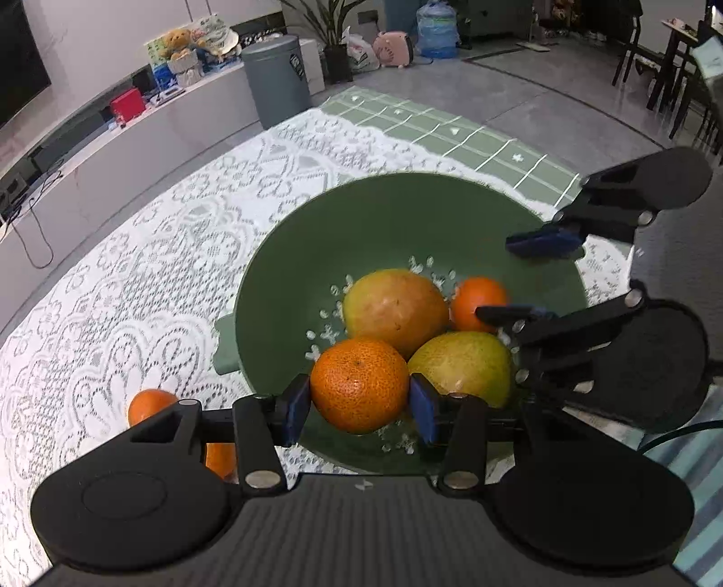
Is the point at (646, 375) less than 30 mm out from the lens?
=> No
Tell me which of the point at (122, 216) and the point at (364, 30) is more distant from the lens. Answer in a sentence.
=> Between the point at (122, 216) and the point at (364, 30), the one lying at greater depth is the point at (364, 30).
Of the point at (133, 161) and the point at (357, 464), which has the smaller depth? Answer in a sentence.
=> Of the point at (133, 161) and the point at (357, 464), the one in front from the camera's view is the point at (357, 464).
Give the depth of the point at (117, 196) relative to the camera. Answer in a sentence.
=> The depth of the point at (117, 196) is 1107 mm.
What distance separates the point at (458, 271) from the camera? Answer in a sentence.
=> Seen from the camera, the point at (458, 271) lies at a depth of 261 mm.
